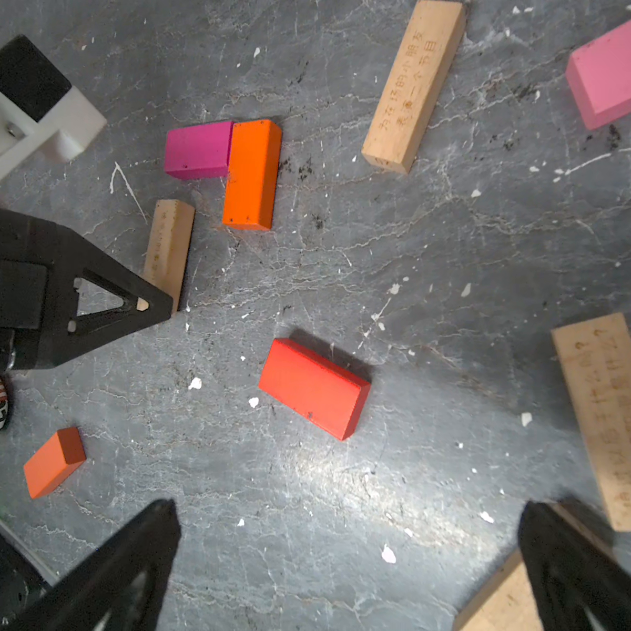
How far must I translate sideways so my jaws align with the red block?
A) 2.4 cm to the left
B) 2.4 cm to the right
A)
Suppose you drive the end effector forward by 20 cm. Would you still come up short of the red block?
A) Yes
B) No
B)
